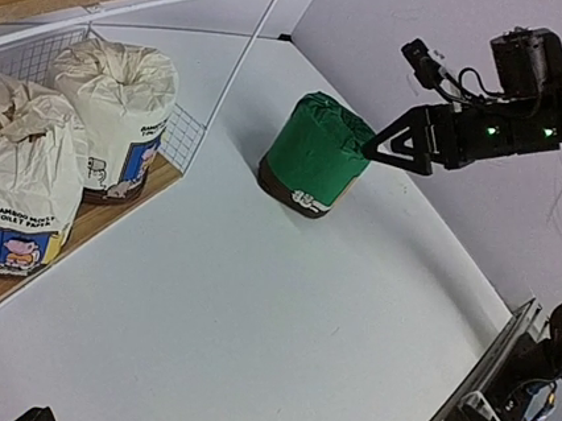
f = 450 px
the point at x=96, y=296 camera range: 356 millimetres
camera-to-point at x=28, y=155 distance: 242 millimetres
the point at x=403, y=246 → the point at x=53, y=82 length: 509 millimetres
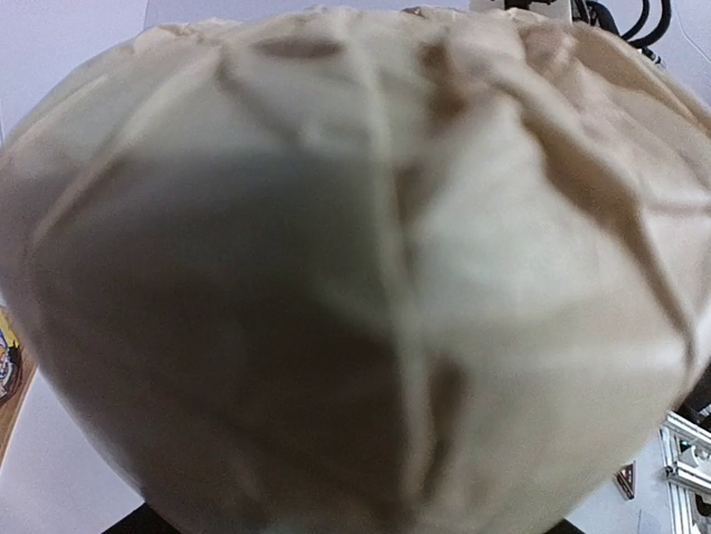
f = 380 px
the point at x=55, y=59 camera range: 442 millimetres
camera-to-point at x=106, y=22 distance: 504 millimetres
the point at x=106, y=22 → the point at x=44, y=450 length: 707 millimetres
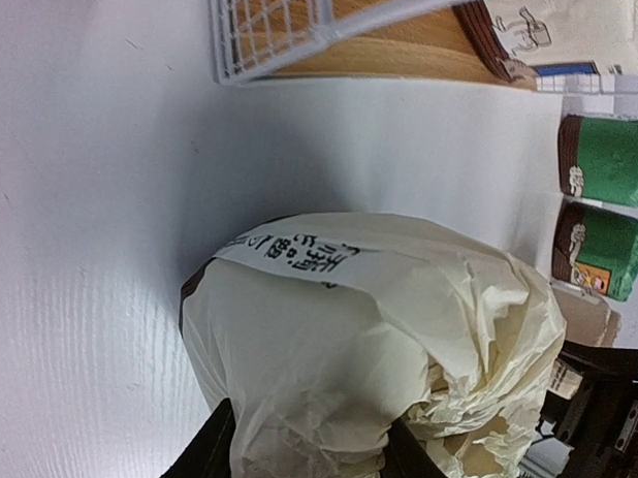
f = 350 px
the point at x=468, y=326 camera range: 70 millimetres
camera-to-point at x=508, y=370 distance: 80 millimetres
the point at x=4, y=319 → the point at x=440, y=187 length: 270 millimetres
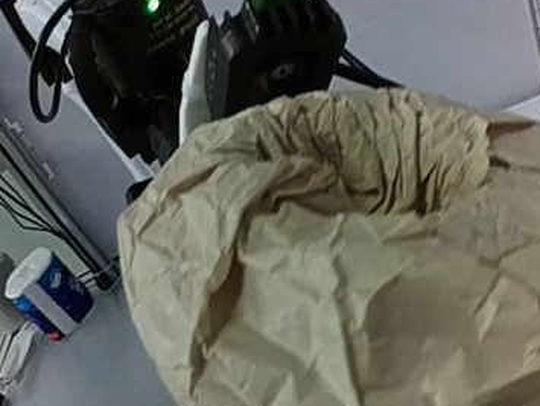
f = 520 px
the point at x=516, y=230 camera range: 68 millimetres
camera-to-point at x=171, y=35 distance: 221 millimetres
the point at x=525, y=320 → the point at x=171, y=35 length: 200 millimetres
